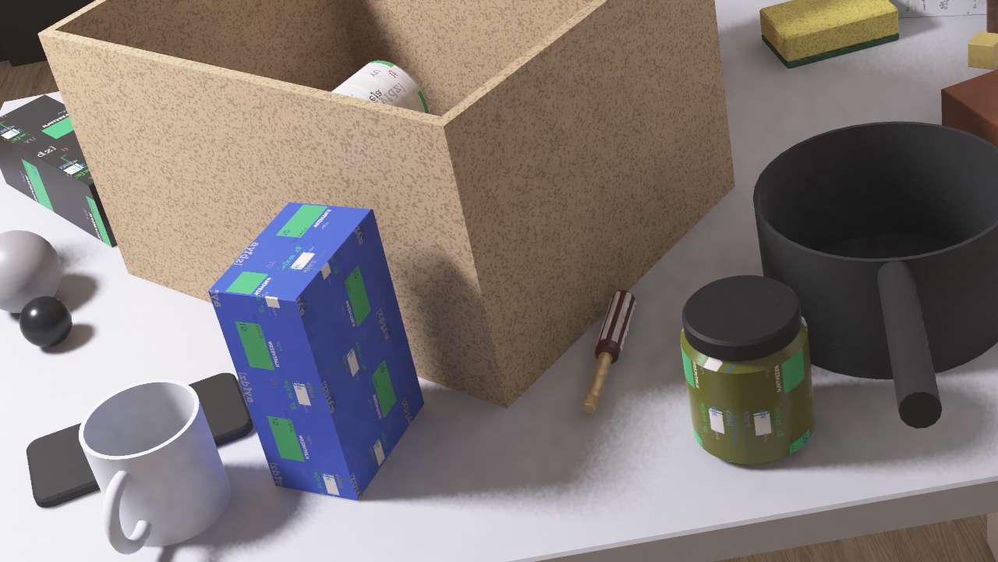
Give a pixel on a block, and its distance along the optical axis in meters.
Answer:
(983, 51), 1.309 meters

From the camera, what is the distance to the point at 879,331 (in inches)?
39.11

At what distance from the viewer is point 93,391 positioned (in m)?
1.17

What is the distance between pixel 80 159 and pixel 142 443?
14.83 inches

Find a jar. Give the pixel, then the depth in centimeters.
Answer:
[748,369], 92.4 centimeters

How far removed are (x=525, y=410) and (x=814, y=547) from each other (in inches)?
46.14

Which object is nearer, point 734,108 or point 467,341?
point 467,341

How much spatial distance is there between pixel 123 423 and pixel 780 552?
4.218 feet

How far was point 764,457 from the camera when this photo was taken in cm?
96.1

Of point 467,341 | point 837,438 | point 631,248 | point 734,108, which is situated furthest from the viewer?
point 734,108

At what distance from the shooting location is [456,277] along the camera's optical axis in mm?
1013

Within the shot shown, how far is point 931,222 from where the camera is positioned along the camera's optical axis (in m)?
1.12

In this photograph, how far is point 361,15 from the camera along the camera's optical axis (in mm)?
1390

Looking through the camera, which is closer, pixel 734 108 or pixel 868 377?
pixel 868 377

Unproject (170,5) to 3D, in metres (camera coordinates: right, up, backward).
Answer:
(-0.262, 0.220, -1.251)

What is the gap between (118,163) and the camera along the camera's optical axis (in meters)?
1.20

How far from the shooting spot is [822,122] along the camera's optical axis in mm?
1294

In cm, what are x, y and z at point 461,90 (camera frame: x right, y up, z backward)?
(-3.2, 16.5, -136.3)

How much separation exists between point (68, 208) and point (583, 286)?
0.52m
